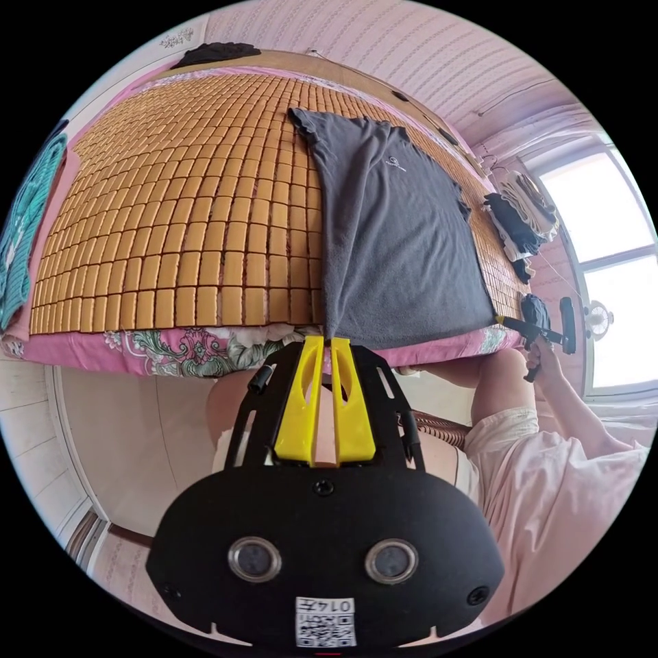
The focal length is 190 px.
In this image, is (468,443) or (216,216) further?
(468,443)

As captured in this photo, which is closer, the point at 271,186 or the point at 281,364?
the point at 281,364

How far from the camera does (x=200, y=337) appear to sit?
189 millimetres

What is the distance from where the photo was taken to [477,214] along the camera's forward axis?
1.826ft

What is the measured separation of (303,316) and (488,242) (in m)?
0.790

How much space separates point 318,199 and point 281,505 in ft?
1.117

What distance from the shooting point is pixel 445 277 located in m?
0.359

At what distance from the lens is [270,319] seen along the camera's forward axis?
21.5 centimetres

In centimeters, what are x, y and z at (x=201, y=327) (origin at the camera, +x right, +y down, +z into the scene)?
(-14.6, -0.9, 18.8)

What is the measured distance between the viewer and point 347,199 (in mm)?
264

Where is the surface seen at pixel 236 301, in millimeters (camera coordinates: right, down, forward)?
(-107, -39, 200)

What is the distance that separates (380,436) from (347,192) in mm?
342

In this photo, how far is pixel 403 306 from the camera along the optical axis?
0.299 meters

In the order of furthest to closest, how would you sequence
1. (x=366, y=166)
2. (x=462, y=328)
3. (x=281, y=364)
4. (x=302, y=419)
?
1. (x=462, y=328)
2. (x=366, y=166)
3. (x=281, y=364)
4. (x=302, y=419)

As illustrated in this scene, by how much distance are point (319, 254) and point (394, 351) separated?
0.192 meters

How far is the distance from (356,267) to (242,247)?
6.17 inches

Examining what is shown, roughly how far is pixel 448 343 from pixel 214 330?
432mm

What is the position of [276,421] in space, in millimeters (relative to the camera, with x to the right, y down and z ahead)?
(-21, 33, 68)

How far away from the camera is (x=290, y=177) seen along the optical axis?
24.0 centimetres

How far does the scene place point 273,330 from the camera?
22.1 centimetres

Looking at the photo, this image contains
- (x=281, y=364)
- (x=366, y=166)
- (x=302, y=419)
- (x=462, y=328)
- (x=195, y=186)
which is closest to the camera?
(x=302, y=419)

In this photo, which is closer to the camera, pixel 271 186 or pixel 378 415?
pixel 378 415

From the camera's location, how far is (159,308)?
0.534ft
